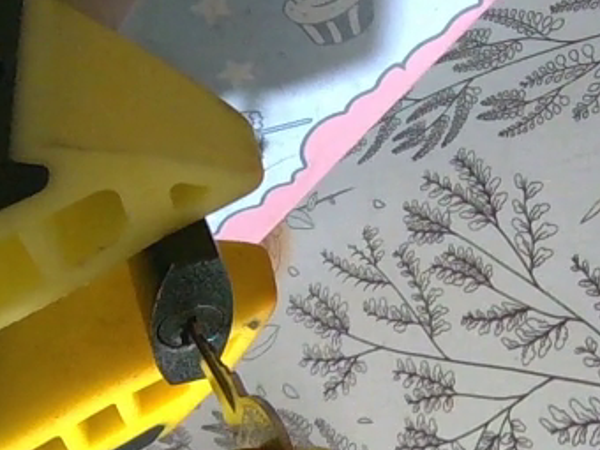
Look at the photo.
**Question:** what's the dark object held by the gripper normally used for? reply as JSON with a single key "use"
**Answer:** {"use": "securing things shut"}

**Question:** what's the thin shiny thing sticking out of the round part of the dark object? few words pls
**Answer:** a key

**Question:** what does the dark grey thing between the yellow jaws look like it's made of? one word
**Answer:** Metal

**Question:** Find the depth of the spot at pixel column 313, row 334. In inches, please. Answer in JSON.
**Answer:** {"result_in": 8.2}

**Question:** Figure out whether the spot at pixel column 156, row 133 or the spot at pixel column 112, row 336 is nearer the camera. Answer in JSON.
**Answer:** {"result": "spot at pixel column 156, row 133"}

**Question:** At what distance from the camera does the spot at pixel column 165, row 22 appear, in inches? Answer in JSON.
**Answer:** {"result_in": 4.8}

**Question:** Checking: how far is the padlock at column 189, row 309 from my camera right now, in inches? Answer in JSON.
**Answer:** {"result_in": 4.1}

